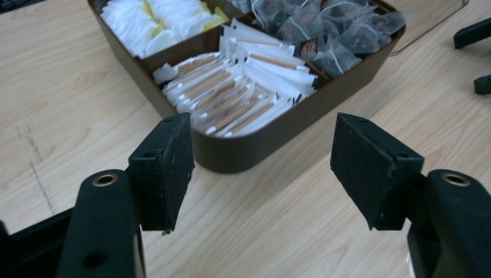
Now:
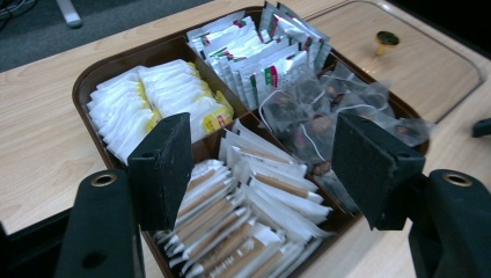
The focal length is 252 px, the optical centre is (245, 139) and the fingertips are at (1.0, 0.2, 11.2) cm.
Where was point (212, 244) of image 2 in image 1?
[214, 100]
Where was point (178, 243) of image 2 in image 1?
[185, 99]
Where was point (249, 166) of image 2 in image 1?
[245, 49]
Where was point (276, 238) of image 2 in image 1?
[268, 95]
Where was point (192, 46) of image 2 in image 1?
out of view
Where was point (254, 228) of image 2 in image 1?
[250, 90]
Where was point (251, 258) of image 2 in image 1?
[248, 108]
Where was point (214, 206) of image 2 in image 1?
[215, 75]
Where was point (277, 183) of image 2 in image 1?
[269, 59]
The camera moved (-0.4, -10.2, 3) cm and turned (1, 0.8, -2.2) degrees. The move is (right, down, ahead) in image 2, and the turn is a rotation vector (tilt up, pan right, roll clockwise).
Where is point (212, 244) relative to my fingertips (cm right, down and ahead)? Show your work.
Same point in image 1: (214, 100)
Lens distortion: small
Without the rotation = (214, 100) rotated by (-1, -0.8, 2.2) degrees = (212, 103)
Disparity in y = 103 - 244 = -141 px
Pixels from centre = 103 - 139 = -36 px
Depth = (focal length · move down - pixels from centre · move ahead) / disparity = (252 · (-10.2) - (-36) · 3) / (-141) = (-2570.4 - (-108)) / (-141) = -2462.4 / (-141) = 17.5 cm
Right of the camera = (x - centre x) · depth / focal length = (212 - 245) · 17.5 / 252 = -2.3 cm
Down from the camera = (y - centre y) · depth / focal length = (244 - 139) · 17.5 / 252 = 7.3 cm
From the fingertips = (right, down, depth) - fingertips = (-2.3, 7.3, 17.5) - (1.0, 0.2, 11.2) = (-3.3, 7.1, 6.3) cm
Between the fingers? no
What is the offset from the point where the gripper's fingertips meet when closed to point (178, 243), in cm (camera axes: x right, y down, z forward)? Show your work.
Same point in image 1: (185, 99)
Lens distortion: small
Without the rotation = (185, 99) rotated by (-1, -0.8, 2.2) degrees = (183, 101)
Disparity in y = 101 - 243 = -142 px
Pixels from centre = 101 - 139 = -38 px
Depth = (focal length · move down - pixels from centre · move ahead) / disparity = (252 · (-10.2) - (-38) · 3) / (-142) = (-2570.4 - (-114)) / (-142) = -2456.4 / (-142) = 17.3 cm
Right of the camera = (x - centre x) · depth / focal length = (178 - 245) · 17.3 / 252 = -4.6 cm
Down from the camera = (y - centre y) · depth / focal length = (243 - 139) · 17.3 / 252 = 7.1 cm
From the fingertips = (right, down, depth) - fingertips = (-4.6, 7.1, 17.3) - (1.0, 0.2, 11.2) = (-5.6, 6.9, 6.1) cm
Between the fingers? no
